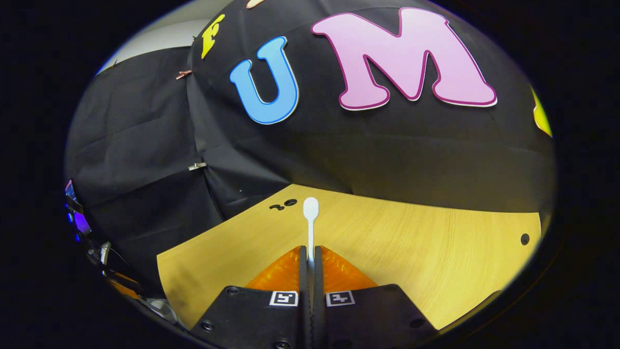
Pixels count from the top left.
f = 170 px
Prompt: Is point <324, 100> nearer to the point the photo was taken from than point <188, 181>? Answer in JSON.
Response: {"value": true}

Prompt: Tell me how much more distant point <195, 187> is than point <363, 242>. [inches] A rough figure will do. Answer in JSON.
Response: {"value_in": 19}

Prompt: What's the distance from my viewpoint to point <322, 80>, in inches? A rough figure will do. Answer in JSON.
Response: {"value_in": 15}

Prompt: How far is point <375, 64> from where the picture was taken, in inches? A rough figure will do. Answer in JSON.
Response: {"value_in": 11}

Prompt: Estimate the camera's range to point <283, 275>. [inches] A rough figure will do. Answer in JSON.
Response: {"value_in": 4}

